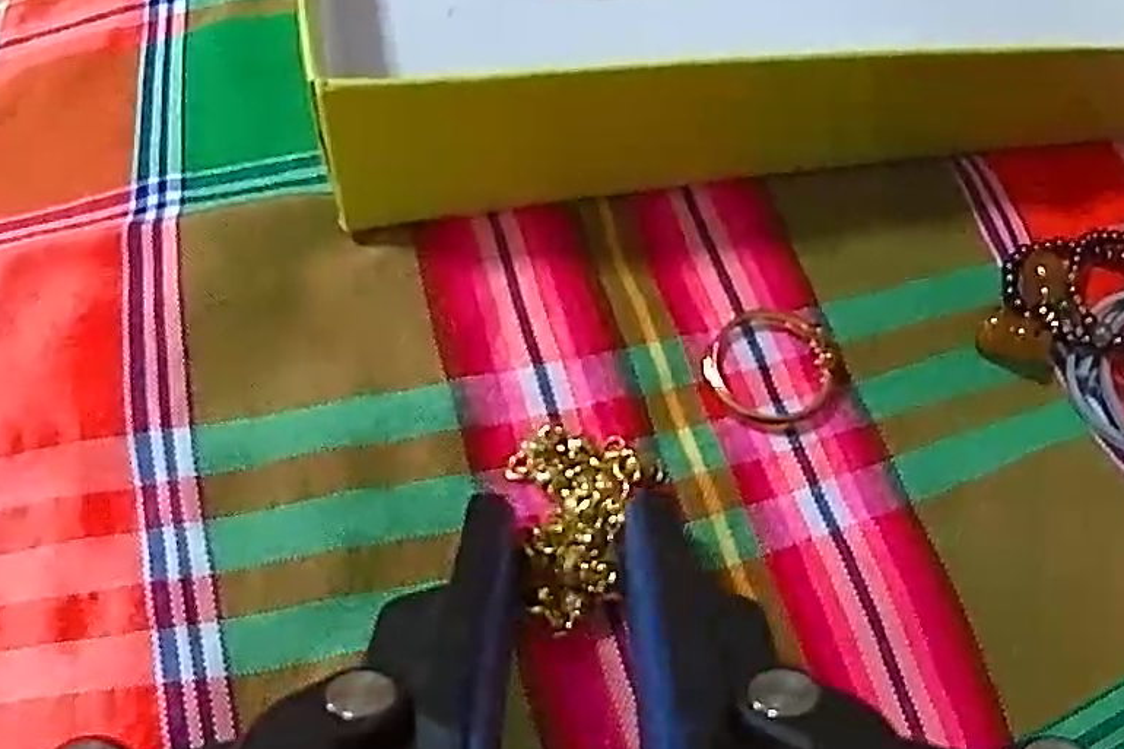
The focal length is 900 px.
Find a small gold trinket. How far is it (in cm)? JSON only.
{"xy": [590, 481], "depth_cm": 13.2}
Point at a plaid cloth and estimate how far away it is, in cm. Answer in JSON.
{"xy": [63, 428], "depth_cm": 13.0}
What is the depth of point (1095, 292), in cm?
16.0
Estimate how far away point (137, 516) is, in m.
0.124
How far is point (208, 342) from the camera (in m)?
0.142
